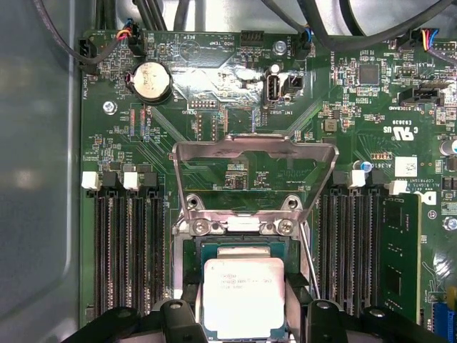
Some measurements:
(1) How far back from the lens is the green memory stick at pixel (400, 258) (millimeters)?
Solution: 140 millimeters
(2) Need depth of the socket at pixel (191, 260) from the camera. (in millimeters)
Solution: 158 millimeters
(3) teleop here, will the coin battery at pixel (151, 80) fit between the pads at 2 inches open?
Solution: yep
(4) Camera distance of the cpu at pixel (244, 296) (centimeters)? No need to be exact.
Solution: 15 centimeters
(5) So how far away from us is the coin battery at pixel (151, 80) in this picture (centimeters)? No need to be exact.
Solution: 15 centimeters
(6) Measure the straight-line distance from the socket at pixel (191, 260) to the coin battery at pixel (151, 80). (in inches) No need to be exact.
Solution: 4 inches
